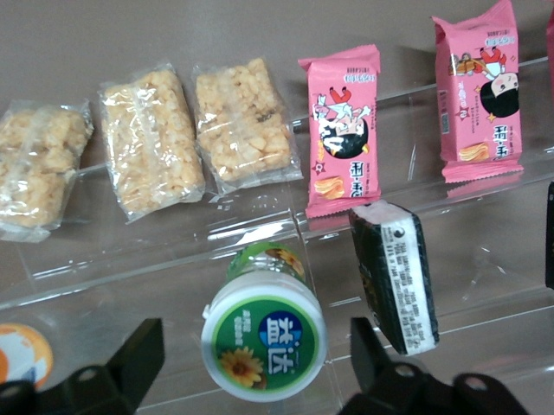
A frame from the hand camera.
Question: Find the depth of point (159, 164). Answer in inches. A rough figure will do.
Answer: Looks like 10 inches.

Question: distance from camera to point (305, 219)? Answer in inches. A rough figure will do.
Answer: 10 inches from the camera.

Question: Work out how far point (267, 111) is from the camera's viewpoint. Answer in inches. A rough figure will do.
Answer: It's about 10 inches away.

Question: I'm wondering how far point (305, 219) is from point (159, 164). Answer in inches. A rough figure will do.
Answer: approx 5 inches

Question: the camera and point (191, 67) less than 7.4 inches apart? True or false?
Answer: False.

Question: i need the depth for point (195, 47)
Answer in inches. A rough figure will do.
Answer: Somewhere near 11 inches.

